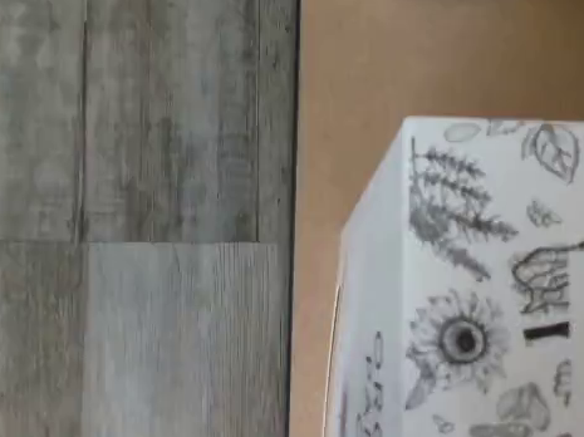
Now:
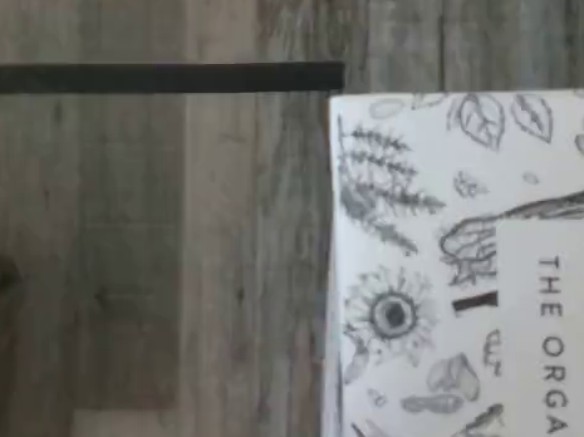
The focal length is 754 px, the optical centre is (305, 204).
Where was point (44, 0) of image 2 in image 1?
out of view
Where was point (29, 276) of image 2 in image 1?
out of view
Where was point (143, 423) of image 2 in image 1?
out of view
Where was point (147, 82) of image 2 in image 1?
out of view
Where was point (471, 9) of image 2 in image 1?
[125, 14]
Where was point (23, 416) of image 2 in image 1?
out of view
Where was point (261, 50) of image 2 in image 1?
out of view
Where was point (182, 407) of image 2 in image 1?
out of view
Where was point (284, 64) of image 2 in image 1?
out of view
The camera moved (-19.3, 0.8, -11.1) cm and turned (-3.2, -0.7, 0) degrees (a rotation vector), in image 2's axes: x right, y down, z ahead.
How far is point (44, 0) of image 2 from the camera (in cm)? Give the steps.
Same point in image 1: out of view, so can't triangulate
Depth ≈ 48.8 cm
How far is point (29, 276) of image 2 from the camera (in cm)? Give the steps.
Same point in image 1: out of view, so can't triangulate
Depth ≈ 47.4 cm
